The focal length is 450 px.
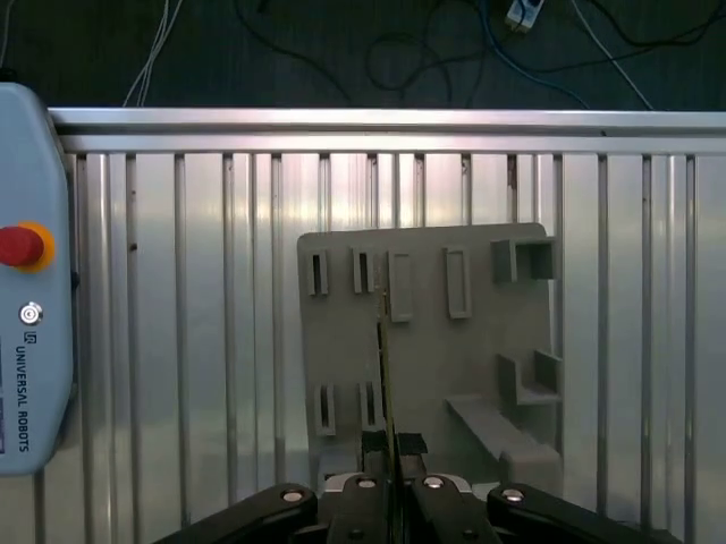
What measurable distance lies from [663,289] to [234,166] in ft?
1.252

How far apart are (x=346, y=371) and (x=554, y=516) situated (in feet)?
0.900

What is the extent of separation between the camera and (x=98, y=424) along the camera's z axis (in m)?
0.369

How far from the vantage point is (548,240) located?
1.106 ft

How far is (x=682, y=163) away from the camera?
0.386 metres

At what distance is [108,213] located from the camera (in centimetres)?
36.9

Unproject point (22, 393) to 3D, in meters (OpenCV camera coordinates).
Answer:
(-0.254, 0.086, 0.333)

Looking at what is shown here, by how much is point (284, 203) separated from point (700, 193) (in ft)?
1.179

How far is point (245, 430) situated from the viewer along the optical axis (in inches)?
14.72

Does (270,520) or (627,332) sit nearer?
(270,520)

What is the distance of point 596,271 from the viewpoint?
0.384 meters

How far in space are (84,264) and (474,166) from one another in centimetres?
33.5

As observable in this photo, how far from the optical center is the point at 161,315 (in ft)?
1.214

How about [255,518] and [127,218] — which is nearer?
[255,518]

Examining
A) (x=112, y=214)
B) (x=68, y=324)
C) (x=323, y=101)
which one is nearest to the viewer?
(x=68, y=324)

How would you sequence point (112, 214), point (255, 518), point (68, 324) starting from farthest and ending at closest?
point (112, 214), point (68, 324), point (255, 518)

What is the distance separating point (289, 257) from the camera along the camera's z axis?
0.374 meters

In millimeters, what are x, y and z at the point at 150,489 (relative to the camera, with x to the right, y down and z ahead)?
(-176, 176, 371)

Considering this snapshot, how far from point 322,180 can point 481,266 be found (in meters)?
0.151

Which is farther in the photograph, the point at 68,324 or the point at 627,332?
the point at 627,332

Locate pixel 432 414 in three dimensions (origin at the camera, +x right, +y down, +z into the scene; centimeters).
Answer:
(5.9, 11.3, 37.2)

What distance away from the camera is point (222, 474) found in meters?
0.374

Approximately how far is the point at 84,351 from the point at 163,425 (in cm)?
8.9
